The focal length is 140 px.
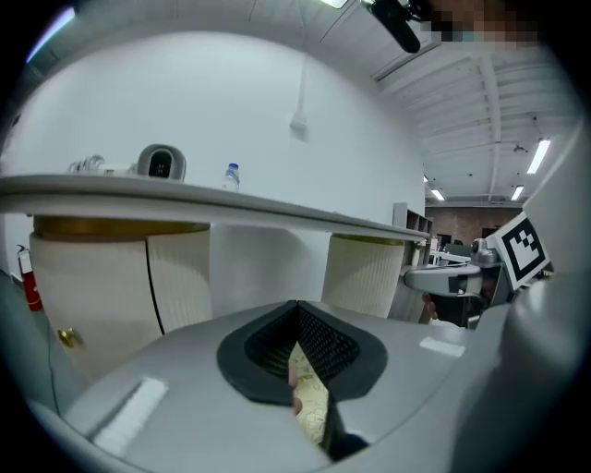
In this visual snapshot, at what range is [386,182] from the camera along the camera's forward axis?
117.5 cm

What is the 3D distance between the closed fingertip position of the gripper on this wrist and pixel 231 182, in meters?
0.551

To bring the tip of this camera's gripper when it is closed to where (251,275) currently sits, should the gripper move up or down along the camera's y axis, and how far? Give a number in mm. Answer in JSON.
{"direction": "down", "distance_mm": 158}

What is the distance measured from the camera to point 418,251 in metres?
1.330

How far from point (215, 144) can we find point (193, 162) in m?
0.147

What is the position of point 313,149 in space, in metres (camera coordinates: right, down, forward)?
(0.119, -0.555, 0.828)

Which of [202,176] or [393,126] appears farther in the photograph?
[393,126]

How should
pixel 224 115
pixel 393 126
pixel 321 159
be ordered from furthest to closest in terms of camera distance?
pixel 393 126, pixel 321 159, pixel 224 115

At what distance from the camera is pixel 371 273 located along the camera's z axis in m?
0.399

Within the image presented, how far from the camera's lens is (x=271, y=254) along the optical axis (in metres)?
0.698

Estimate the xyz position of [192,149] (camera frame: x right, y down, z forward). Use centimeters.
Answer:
(-53.0, -43.8, 55.9)

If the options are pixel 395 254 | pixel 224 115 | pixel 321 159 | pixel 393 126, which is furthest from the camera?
pixel 393 126

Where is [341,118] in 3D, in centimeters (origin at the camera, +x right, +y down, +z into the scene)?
(37.4, -93.9, 91.6)

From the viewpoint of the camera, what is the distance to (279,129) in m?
0.729

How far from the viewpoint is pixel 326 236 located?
0.822 m

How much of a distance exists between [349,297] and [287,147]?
33.10 inches

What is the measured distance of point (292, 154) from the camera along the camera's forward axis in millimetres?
776

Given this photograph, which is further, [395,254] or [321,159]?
[321,159]

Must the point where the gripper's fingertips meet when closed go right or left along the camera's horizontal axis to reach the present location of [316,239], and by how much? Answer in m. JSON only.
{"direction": "right", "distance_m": 0.112}

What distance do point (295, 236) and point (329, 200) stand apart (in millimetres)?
361

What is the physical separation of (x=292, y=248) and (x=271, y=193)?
31.4 cm

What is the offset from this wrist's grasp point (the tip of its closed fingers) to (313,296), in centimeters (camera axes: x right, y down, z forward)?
(10.5, 33.4, 71.2)

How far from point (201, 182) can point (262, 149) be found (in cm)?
36.9

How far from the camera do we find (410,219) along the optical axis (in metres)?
1.303

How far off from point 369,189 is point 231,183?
1061 mm

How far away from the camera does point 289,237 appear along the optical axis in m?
0.728

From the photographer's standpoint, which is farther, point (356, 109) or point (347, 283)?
point (356, 109)
